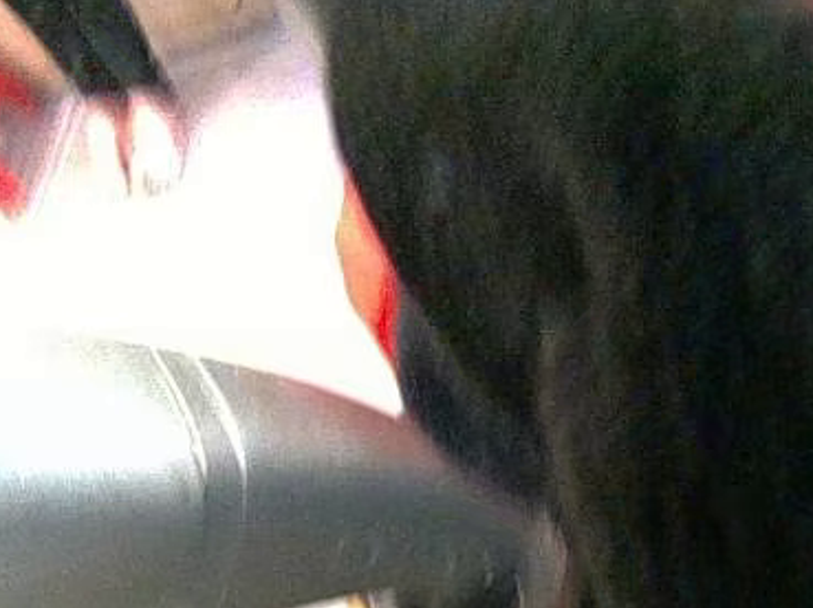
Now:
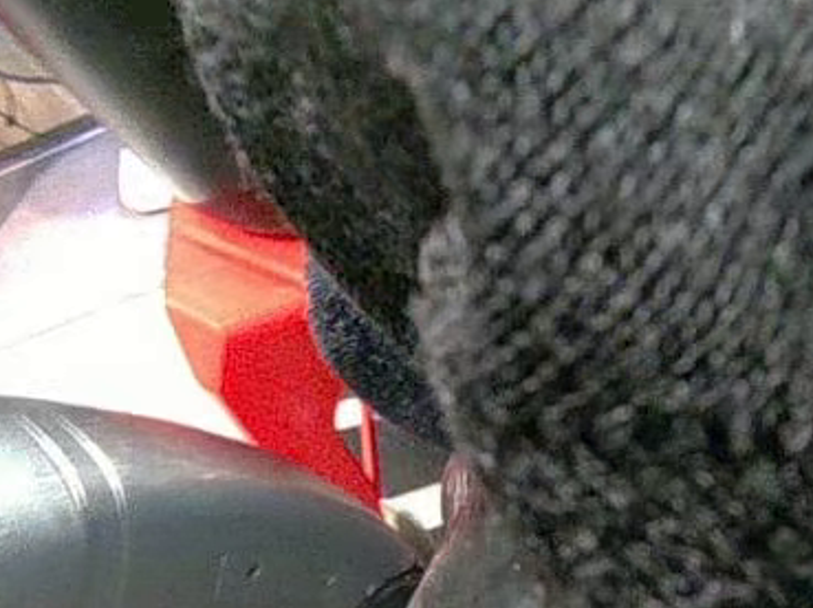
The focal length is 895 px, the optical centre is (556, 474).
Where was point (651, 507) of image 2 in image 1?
moved
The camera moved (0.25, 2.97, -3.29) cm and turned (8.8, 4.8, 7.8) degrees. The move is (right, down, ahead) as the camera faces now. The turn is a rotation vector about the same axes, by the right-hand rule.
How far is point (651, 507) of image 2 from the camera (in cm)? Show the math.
In image 1: it moved, so can't triangulate
Estimated depth ~ 6.4 cm
